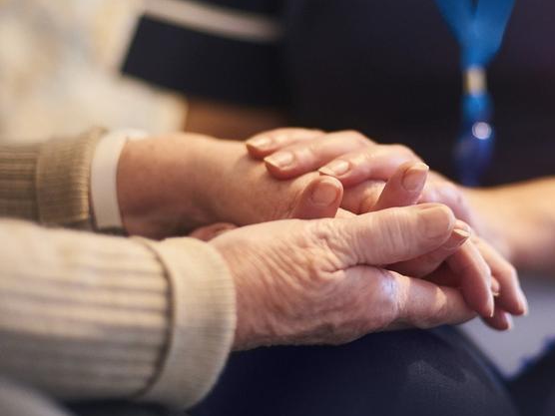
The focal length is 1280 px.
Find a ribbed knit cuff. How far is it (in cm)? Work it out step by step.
Position in the image: (194, 322)
Endpoints: (186, 406), (200, 242)
Span in the image = √((200 − 186)² + (406 − 242)²) = 165 px
Physical span ≈ 8.3 cm
Depth = focal length × physical span / span in the image = 1280 × 8.3 / 165 = 64.4 cm
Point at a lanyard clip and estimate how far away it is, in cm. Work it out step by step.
Position in the image: (474, 129)
Endpoints: (471, 186), (477, 66)
Span in the image = √((477 − 471)² + (186 − 66)²) = 120 px
Physical span ≈ 9.0 cm
Depth = focal length × physical span / span in the image = 1280 × 9.0 / 120 = 96.0 cm
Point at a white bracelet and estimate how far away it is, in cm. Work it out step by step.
Position in the image: (108, 179)
Endpoints: (101, 229), (115, 131)
Span in the image = √((115 − 101)² + (229 − 131)²) = 99 px
Physical span ≈ 6.4 cm
Depth = focal length × physical span / span in the image = 1280 × 6.4 / 99 = 82.7 cm
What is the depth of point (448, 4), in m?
0.955
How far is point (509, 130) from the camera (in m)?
0.981
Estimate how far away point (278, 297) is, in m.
0.678
